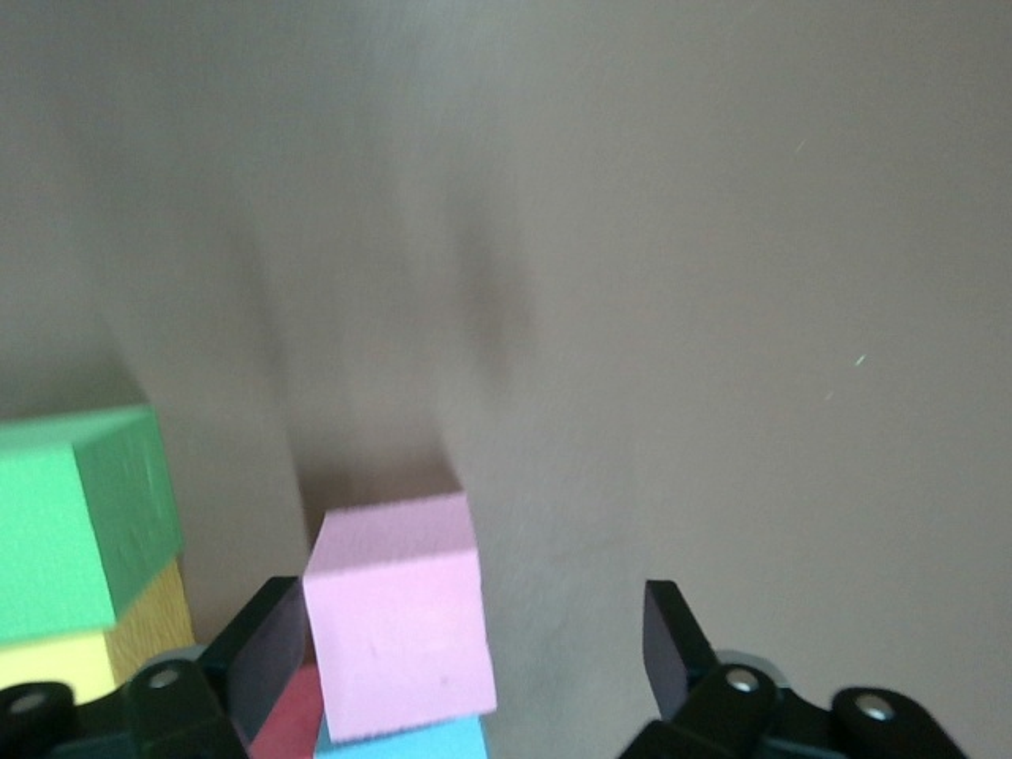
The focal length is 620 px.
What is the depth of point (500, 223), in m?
0.252
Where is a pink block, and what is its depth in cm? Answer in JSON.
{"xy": [391, 584], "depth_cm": 19.1}
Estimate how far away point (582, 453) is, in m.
0.272
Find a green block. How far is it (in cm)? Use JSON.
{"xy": [89, 522], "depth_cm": 18.7}
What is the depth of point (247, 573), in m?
0.259
